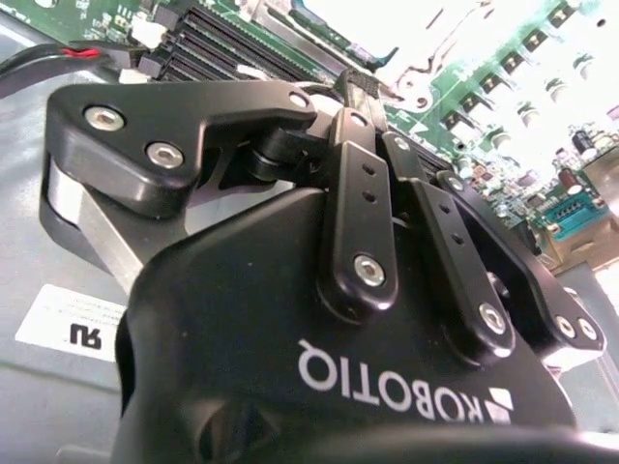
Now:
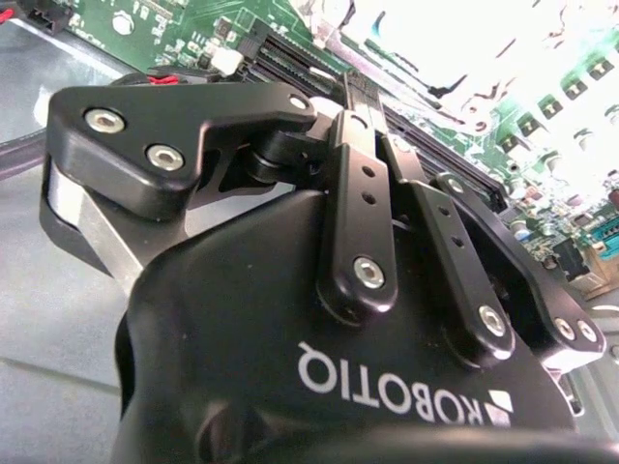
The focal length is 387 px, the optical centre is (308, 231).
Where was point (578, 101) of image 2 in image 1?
[516, 74]
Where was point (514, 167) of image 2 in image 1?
[460, 146]
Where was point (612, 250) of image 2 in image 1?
[566, 231]
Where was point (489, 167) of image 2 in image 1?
[436, 146]
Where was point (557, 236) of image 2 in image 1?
[512, 218]
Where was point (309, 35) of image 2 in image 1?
[236, 7]
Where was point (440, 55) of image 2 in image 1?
[369, 26]
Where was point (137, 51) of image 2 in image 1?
[63, 26]
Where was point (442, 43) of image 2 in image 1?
[370, 14]
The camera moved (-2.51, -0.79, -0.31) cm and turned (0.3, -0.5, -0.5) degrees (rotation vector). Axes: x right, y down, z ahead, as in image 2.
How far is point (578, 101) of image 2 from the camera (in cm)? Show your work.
In image 1: (516, 74)
Lens distortion: small
Corrected for the turn = (516, 74) rotated by (-0.3, 0.5, 0.5) degrees = (521, 77)
Shift in x = 521 - 578 = -57 px
Pixels from centre = 521 - 308 = 213 px
Depth = (focal length * move right - pixels from centre * move ahead) / shift = (387 * (-2.51) - 213 * (-0.31)) / (-57) = (-971.37 - (-66.03)) / (-57) = -905.34 / (-57) = 15.9 cm
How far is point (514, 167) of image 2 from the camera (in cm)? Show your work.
In image 1: (460, 146)
Lens distortion: small
Corrected for the turn = (460, 146) rotated by (-0.3, 0.5, 0.5) degrees = (464, 149)
Shift in x = 464 - 514 = -50 px
Pixels from centre = 464 - 308 = 156 px
Depth = (focal length * move right - pixels from centre * move ahead) / shift = (387 * (-2.51) - 156 * (-0.31)) / (-50) = (-971.37 - (-48.36)) / (-50) = -923.01 / (-50) = 18.5 cm
